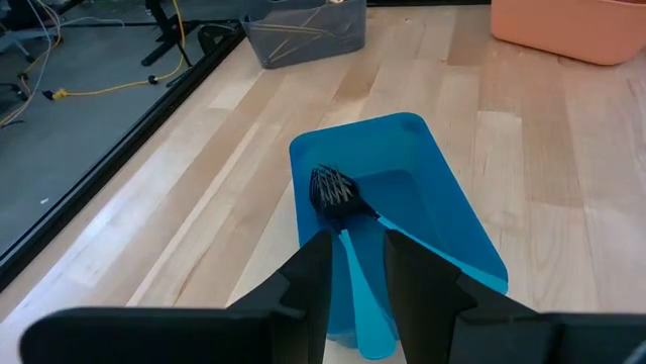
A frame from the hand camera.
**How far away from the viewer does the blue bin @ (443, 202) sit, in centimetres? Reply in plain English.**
The distance between the lens and the blue bin @ (443, 202) is 28.1 centimetres.

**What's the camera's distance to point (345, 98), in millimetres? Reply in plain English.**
The camera sees point (345, 98) at a depth of 453 millimetres.

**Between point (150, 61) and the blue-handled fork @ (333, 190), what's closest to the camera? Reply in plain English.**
Of point (150, 61) and the blue-handled fork @ (333, 190), the lower depth value goes to the blue-handled fork @ (333, 190).

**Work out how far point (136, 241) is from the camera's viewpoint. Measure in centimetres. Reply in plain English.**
The camera sees point (136, 241) at a depth of 34.4 centimetres.

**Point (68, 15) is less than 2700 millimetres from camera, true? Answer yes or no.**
No

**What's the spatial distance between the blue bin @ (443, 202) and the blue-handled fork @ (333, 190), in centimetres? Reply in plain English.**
In the real scene, the blue bin @ (443, 202) and the blue-handled fork @ (333, 190) are separated by 10.0 centimetres, point to point.

